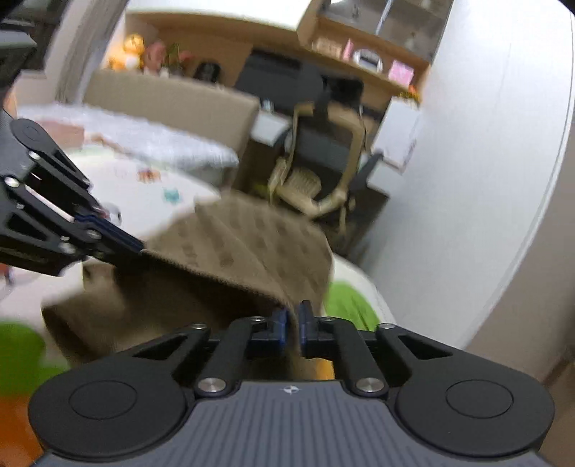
Q1. Estimate how far from the lens the spot at (191, 83) is. Use cm.
A1. About 136 cm

Q2. What's the distance from my viewpoint to the spot at (236, 147)? Use cm.
A2. About 147 cm

Q3. what depth is the spot at (266, 69) at
Use cm.
A3. About 166 cm

Q4. How much farther off is the spot at (334, 217) than the spot at (467, 213)? Use cm.
A4. About 58 cm

Q5. Need depth of the spot at (375, 264) from the camera. Use cm.
A5. About 141 cm

Q6. what is distance of the spot at (432, 121) to the camera
Use cm.
A6. About 125 cm

